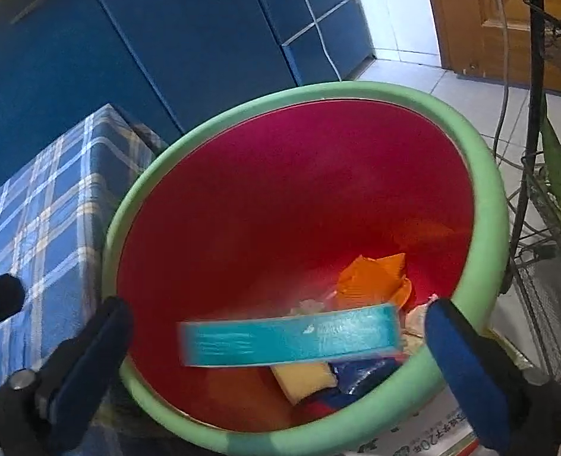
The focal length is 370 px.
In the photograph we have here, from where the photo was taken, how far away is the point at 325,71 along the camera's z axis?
1.098 metres

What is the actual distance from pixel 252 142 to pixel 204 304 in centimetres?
14.2

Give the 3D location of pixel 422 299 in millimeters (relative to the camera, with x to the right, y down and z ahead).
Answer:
(146, 75, 353)

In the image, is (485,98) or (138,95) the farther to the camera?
(485,98)

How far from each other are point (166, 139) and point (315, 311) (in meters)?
0.616

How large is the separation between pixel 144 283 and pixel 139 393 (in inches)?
3.88

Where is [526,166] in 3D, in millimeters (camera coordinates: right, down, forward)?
(315, -72, 386)

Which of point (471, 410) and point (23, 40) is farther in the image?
point (23, 40)

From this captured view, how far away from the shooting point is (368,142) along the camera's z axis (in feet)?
0.860

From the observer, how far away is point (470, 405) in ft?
0.246

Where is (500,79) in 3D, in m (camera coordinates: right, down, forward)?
(0.670, -0.436, 0.894)

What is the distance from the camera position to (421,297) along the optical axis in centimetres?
35.5

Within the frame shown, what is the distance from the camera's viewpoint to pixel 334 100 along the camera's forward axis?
250mm

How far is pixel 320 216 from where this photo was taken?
35.1 centimetres

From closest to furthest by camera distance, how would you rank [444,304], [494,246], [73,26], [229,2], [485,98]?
[444,304], [494,246], [73,26], [229,2], [485,98]

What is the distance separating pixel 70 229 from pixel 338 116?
0.212m

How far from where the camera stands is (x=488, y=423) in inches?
2.59

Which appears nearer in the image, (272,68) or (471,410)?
(471,410)

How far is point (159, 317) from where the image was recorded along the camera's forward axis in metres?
0.245

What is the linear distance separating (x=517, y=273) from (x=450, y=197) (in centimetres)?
43.1

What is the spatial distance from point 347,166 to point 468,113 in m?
0.826

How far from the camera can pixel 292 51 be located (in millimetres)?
976

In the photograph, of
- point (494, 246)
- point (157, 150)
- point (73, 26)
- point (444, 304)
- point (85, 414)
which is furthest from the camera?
point (73, 26)
